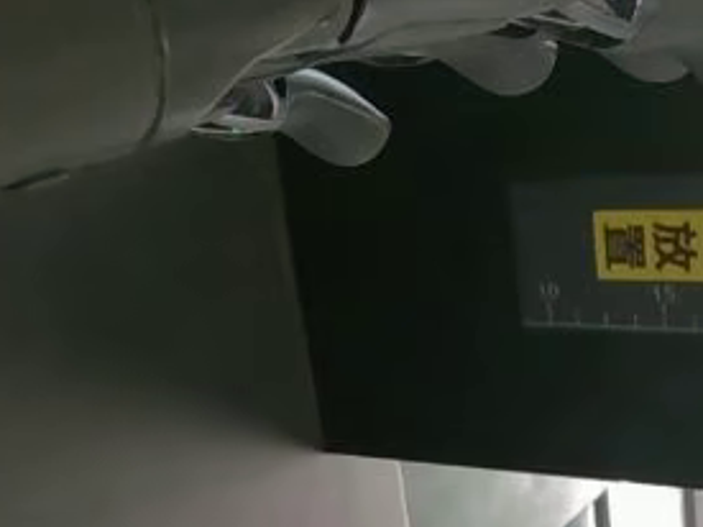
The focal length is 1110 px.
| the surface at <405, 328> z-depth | 37.1 centimetres |
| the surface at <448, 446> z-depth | 37.0 centimetres |
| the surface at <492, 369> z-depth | 35.3 centimetres |
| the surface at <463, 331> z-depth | 35.7 centimetres |
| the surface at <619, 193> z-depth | 31.4 centimetres |
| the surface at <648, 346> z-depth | 31.8 centimetres |
